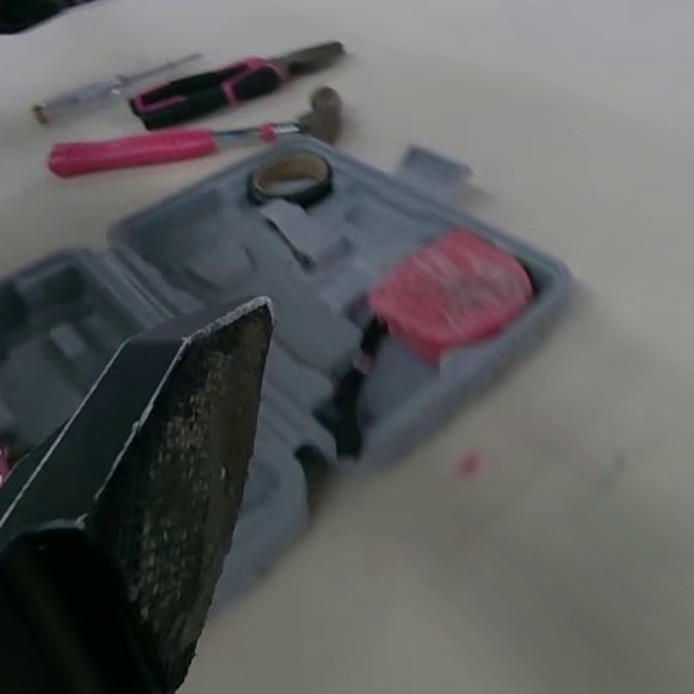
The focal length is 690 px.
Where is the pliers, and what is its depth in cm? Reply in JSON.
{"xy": [199, 94], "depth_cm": 46.3}
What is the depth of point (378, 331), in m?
0.27
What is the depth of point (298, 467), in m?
0.21
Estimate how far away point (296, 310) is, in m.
0.29
